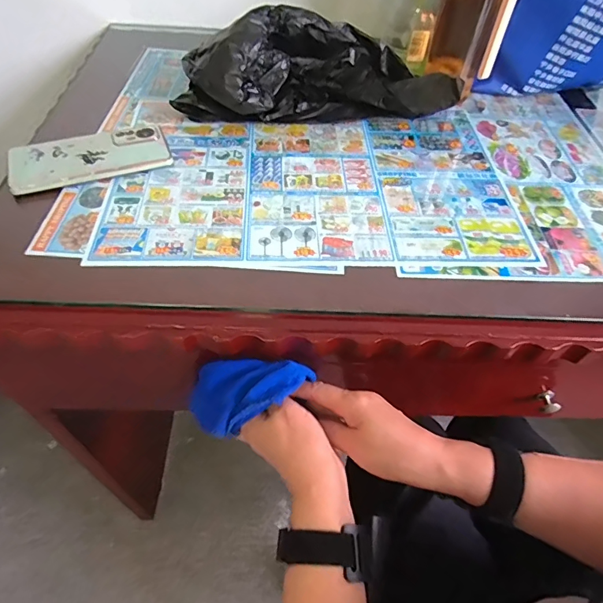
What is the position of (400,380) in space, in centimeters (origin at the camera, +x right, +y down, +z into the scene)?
(12.1, 9.7, 54.2)

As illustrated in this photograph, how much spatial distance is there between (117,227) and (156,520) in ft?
2.554

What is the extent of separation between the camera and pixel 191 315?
381mm

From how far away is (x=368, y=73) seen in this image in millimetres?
572

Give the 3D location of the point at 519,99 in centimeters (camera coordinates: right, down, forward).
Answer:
(30.7, -28.5, 61.9)

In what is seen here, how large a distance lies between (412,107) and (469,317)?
0.301m

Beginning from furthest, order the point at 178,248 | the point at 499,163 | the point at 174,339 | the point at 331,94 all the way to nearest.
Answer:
1. the point at 331,94
2. the point at 499,163
3. the point at 178,248
4. the point at 174,339

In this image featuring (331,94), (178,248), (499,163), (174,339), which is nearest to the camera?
(174,339)

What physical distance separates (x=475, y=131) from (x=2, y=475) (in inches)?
46.61

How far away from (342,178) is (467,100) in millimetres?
263

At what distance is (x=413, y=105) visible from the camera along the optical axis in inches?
21.60

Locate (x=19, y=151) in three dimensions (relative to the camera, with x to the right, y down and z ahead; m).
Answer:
(-0.308, -0.164, 0.484)

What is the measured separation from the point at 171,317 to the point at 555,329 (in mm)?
333

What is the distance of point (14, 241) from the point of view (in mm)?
418

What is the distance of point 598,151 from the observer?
21.81 inches

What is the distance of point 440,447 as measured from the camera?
34.4 centimetres

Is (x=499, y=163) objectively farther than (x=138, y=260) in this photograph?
Yes

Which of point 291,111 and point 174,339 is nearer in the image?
point 174,339

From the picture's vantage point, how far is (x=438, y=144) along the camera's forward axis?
55.1cm

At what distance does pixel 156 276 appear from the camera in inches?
16.13

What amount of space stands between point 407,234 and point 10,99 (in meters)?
0.930

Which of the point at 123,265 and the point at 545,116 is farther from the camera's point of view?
the point at 545,116

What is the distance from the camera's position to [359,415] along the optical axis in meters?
0.361
